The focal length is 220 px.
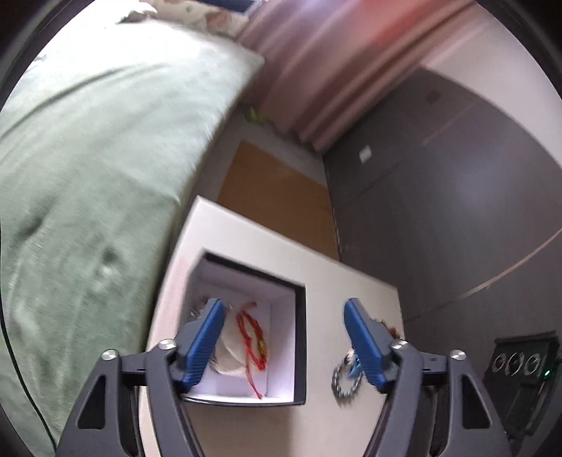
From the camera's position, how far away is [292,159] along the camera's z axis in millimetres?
1360

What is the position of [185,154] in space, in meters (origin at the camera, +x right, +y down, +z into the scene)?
(-0.144, -0.133, 0.277)

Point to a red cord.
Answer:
(251, 334)

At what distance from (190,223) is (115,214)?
0.291 ft

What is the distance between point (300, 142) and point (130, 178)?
160.4 cm

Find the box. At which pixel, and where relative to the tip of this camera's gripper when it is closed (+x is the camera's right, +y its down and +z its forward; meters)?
[299,338], offset (0.014, 0.049, 0.050)

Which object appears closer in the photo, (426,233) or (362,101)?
(426,233)

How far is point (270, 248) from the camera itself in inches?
11.10

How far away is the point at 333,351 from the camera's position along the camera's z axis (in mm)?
261

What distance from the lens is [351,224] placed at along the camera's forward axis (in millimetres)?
1125

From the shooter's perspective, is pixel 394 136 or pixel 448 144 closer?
pixel 448 144

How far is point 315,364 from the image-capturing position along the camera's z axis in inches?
9.26

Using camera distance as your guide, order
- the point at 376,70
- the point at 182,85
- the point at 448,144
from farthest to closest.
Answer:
1. the point at 376,70
2. the point at 448,144
3. the point at 182,85

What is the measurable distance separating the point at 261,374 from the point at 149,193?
23.2 centimetres

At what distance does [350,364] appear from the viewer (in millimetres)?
265

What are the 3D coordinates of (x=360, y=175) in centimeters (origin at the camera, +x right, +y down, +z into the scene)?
(46.2, -41.5, 119.0)

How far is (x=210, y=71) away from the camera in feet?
1.57

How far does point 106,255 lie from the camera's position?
153 millimetres

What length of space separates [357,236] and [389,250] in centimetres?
22.5
